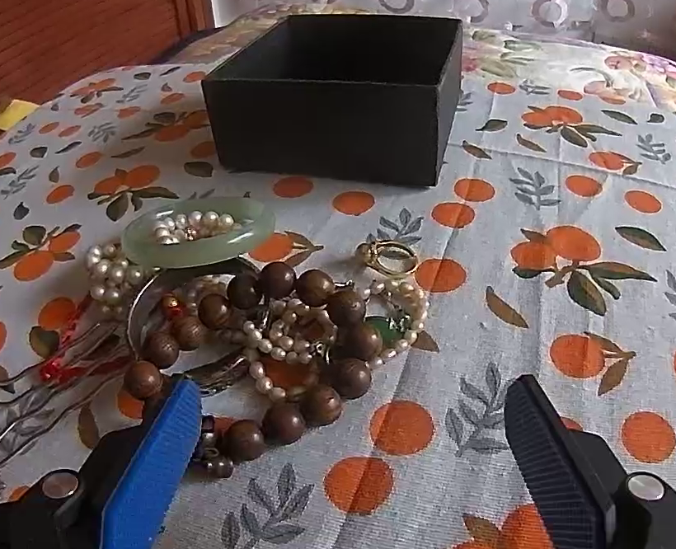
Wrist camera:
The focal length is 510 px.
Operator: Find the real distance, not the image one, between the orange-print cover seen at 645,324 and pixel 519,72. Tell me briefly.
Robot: Approximately 1.016 m.
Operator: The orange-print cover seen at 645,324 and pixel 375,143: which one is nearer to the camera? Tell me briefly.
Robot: The orange-print cover seen at 645,324, by the look of it.
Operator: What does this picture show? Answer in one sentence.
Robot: A gripper reaches toward a pile of beads, pearls and other jewelry on a fruit-patterned cloth, with an open black box behind it.
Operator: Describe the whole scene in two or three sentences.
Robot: A tangle of jewelry, including brown beads, pearl strands, a pale green bangle and gold-colored rings, lies on a light cloth printed with orange fruit and leaves. An open black box sits behind the jewelry. The two jaws of a gripper come in from the bottom of the view, and a reddish-brown surface shows in the upper left corner.
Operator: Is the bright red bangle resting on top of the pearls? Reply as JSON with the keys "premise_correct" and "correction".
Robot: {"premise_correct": false, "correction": "The bangle resting on the pearls is pale green, not bright red."}
